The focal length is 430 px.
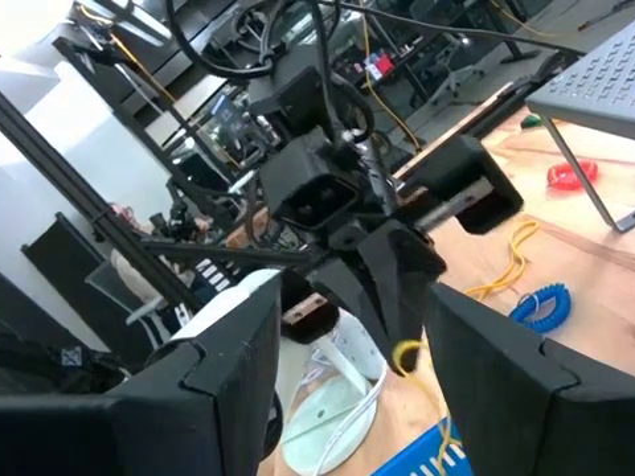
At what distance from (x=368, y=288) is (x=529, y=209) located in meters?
0.30

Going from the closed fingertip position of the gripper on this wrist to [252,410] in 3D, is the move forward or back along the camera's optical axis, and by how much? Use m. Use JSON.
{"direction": "back", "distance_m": 0.029}

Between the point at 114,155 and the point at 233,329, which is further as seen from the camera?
the point at 114,155

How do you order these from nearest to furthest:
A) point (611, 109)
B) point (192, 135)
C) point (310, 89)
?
1. point (611, 109)
2. point (310, 89)
3. point (192, 135)

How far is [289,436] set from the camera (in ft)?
1.40

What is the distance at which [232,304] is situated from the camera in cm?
35.5

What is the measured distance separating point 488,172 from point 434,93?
157.24 inches

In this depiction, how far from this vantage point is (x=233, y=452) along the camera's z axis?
0.07 metres

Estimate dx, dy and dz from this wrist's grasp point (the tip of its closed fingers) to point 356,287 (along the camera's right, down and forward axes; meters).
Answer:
(0.011, 0.011, 0.146)

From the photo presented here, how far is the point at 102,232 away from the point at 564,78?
71.0 centimetres

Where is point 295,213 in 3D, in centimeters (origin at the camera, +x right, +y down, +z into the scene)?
(-1.3, -1.5, 26.3)

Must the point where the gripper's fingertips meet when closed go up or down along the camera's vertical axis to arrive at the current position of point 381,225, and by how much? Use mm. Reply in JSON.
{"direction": "up", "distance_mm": 26}

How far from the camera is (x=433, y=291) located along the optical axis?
9.9cm

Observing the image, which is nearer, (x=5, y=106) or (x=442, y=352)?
(x=442, y=352)

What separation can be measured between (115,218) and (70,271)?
3.42 metres

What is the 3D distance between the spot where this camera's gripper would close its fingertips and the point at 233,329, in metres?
0.04

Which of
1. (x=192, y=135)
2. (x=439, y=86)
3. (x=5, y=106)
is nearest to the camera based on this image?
(x=5, y=106)

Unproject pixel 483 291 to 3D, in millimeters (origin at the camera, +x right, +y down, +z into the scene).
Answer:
(157, 51, 405)

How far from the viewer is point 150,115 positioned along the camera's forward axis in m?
3.43

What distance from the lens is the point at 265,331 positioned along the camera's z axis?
87mm

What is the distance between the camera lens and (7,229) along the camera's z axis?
3.38 metres

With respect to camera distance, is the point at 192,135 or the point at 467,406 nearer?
the point at 467,406

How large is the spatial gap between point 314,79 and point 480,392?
9.49 inches

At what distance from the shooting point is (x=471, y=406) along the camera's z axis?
0.263 ft

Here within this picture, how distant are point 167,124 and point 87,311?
1.74m

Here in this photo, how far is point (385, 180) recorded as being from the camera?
11.08 inches

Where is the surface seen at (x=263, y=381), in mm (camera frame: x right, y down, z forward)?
(-11, 29, 88)
